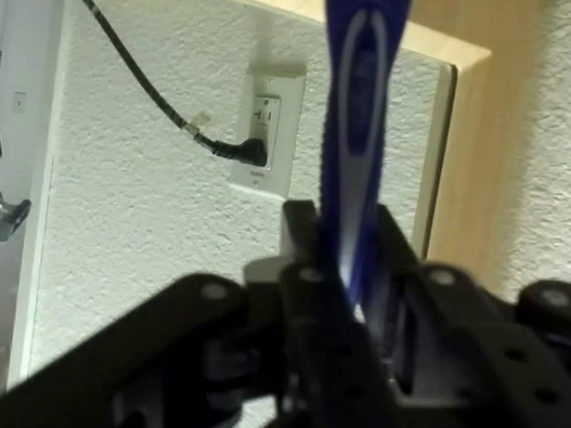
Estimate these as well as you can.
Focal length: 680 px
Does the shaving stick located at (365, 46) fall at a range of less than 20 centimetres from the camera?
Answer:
yes
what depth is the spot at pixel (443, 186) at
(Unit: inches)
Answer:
16.0 inches
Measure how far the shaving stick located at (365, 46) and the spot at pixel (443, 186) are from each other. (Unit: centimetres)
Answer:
28.0 centimetres
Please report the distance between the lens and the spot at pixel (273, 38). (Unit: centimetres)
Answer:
59.9 centimetres
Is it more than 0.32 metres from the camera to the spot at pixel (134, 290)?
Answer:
yes
